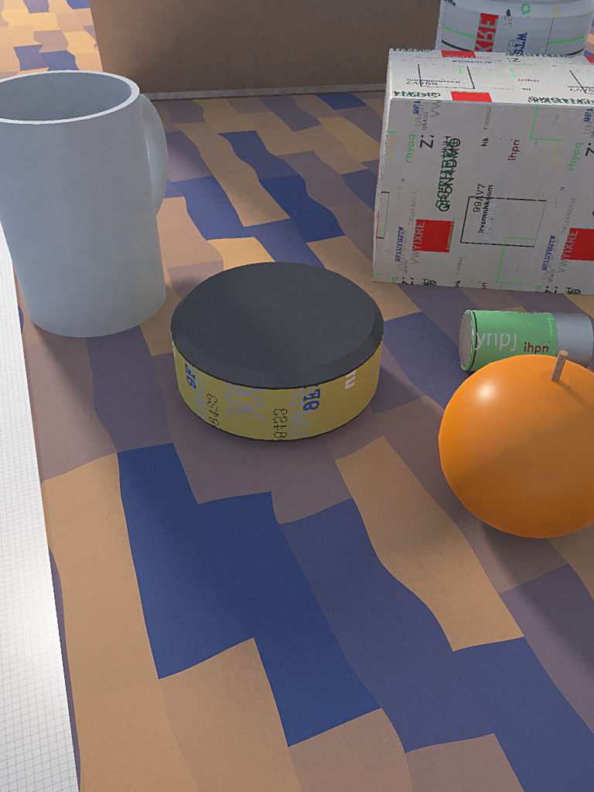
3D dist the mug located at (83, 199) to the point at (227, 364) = 0.10 m.
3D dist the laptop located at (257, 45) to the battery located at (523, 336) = 0.38 m.
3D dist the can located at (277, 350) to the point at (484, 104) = 0.14 m.
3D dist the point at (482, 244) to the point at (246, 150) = 0.22 m.
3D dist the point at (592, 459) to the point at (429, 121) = 0.17 m.
